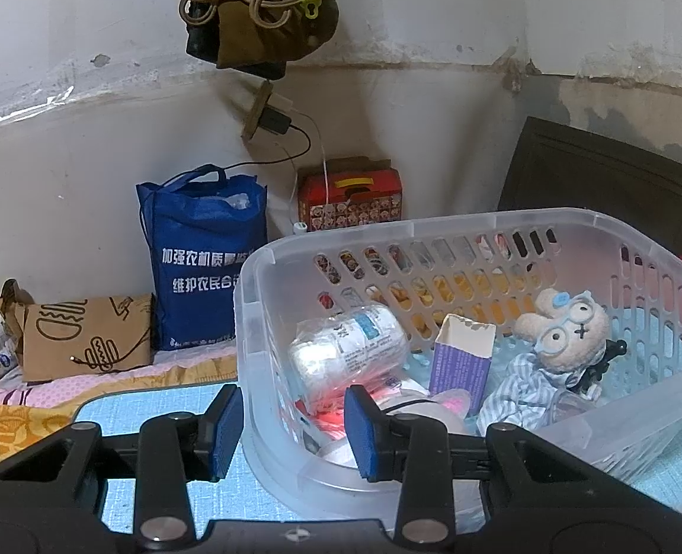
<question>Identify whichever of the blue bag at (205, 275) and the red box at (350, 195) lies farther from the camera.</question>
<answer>The red box</answer>
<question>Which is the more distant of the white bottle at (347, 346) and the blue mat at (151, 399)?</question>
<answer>The blue mat</answer>
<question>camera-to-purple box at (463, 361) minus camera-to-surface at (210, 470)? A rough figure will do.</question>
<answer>~0.18 m</answer>
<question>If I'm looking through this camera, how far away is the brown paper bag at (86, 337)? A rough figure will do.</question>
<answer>~0.84 m</answer>
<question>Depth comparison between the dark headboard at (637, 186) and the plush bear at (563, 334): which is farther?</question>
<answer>The dark headboard</answer>
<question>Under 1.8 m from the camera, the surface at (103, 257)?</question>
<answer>Yes</answer>
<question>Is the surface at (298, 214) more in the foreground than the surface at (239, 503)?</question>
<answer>No</answer>
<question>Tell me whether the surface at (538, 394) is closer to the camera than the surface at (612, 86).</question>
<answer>Yes</answer>
